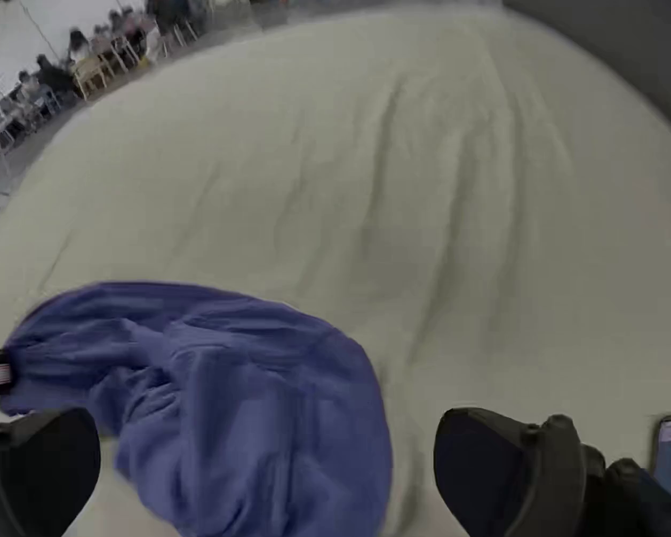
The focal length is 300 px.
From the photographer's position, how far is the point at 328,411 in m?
0.191

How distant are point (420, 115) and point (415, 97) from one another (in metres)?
0.055

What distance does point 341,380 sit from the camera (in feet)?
0.671

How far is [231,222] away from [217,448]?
237mm

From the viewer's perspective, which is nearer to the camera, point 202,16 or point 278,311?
point 278,311

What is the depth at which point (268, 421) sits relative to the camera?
17.7 cm

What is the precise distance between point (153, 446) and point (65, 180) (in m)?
0.711

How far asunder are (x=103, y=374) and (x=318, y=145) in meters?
0.358

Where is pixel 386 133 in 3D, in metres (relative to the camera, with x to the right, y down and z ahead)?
(0.073, -0.172, 0.369)

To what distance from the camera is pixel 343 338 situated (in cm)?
22.8

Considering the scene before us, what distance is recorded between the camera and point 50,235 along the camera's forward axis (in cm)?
39.2

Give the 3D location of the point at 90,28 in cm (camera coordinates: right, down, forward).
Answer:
(-511.9, -560.4, 376.8)

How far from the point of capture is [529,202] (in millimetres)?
279

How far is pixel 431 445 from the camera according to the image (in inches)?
7.21

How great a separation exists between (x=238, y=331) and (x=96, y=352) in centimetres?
13.3

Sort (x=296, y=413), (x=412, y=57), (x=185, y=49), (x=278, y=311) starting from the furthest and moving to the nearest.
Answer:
(x=185, y=49) > (x=412, y=57) > (x=278, y=311) > (x=296, y=413)

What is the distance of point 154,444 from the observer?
16.8cm

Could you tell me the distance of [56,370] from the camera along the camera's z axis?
6.91 inches

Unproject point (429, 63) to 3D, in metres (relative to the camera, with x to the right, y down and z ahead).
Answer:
(0.199, -0.379, 0.481)

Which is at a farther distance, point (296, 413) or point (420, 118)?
point (420, 118)

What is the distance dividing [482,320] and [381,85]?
0.406 meters

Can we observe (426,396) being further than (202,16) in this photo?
No

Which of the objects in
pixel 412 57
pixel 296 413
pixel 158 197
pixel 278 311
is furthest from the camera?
pixel 412 57
